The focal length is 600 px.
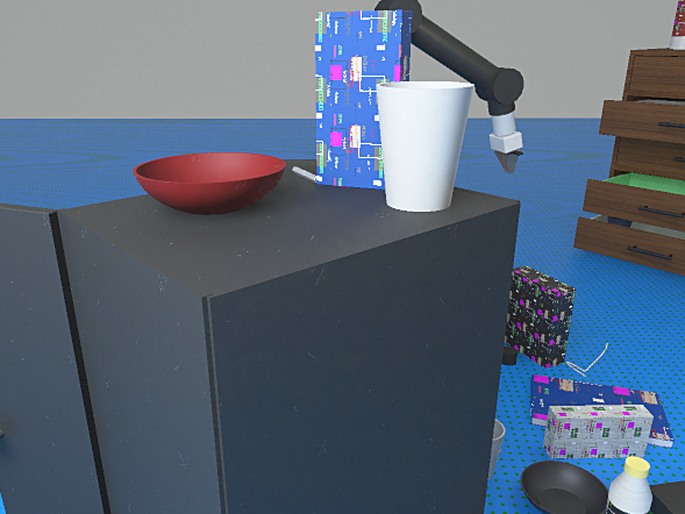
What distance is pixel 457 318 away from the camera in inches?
22.10

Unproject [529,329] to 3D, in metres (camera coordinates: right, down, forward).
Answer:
(0.432, 0.169, 1.414)

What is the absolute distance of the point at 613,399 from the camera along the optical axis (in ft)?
4.08

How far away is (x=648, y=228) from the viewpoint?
7.302 feet

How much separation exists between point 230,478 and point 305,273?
0.15m

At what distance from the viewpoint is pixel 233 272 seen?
409 millimetres

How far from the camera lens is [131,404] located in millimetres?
524

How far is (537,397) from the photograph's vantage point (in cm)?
124.9

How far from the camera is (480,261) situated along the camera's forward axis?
562mm

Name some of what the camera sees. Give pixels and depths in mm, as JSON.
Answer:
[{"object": "box", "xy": [597, 432], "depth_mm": 1073}, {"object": "bowl", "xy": [209, 171], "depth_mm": 617}]

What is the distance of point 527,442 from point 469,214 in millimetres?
741

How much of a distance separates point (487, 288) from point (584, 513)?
58.4cm

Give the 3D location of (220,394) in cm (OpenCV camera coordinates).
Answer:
(-8.1, 9.1, 39.4)

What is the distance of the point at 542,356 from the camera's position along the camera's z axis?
1387 mm
